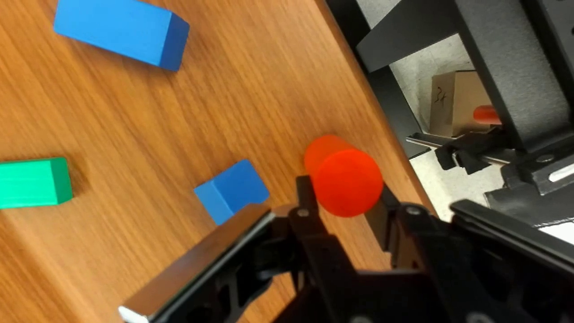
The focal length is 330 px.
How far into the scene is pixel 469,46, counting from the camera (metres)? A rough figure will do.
0.24 m.
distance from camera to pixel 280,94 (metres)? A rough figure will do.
0.20 m.
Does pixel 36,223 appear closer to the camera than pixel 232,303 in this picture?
No.
